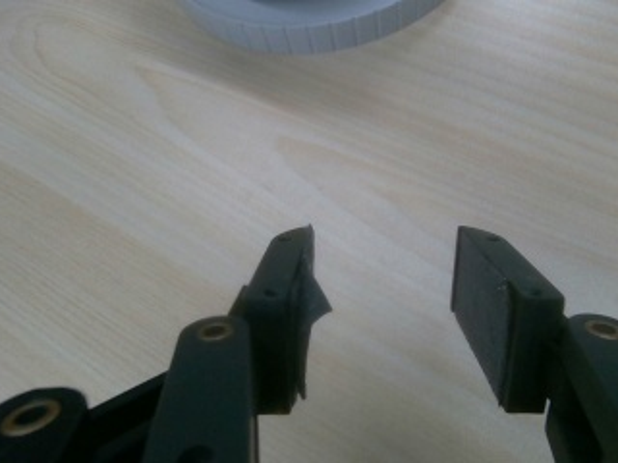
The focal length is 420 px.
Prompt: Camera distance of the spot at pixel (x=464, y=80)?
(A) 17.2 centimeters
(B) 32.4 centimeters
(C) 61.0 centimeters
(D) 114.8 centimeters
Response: (A) 17.2 centimeters

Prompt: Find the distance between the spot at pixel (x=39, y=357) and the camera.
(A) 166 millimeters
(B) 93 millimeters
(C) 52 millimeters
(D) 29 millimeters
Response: (A) 166 millimeters

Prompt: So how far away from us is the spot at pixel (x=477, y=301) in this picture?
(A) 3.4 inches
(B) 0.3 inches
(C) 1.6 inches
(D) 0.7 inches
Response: (A) 3.4 inches

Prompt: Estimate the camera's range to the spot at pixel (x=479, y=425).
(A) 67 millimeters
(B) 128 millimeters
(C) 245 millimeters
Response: (B) 128 millimeters

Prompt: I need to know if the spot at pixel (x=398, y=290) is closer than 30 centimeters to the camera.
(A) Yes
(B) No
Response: (A) Yes

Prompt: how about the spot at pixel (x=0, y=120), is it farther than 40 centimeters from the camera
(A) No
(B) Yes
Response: (A) No

